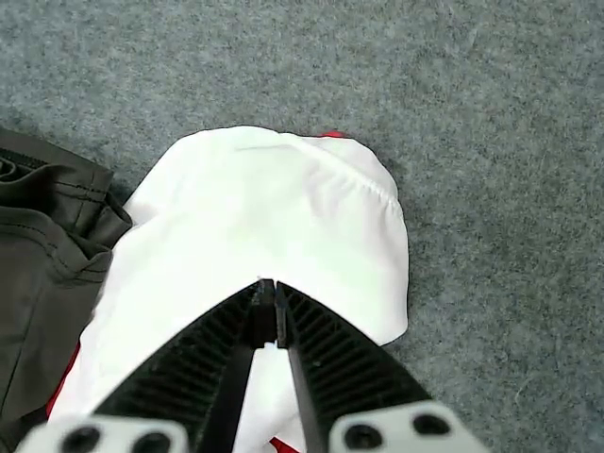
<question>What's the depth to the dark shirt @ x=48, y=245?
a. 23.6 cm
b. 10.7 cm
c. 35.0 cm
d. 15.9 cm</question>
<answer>a.</answer>
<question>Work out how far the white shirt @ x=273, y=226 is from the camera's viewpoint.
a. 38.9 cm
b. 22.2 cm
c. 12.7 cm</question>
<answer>b.</answer>
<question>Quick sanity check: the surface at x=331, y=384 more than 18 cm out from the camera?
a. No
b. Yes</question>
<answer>a.</answer>
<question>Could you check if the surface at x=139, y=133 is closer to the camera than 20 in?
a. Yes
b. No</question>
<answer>a.</answer>
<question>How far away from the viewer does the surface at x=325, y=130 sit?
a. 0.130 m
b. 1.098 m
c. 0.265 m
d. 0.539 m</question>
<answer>c.</answer>
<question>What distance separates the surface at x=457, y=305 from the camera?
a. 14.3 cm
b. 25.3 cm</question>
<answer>b.</answer>
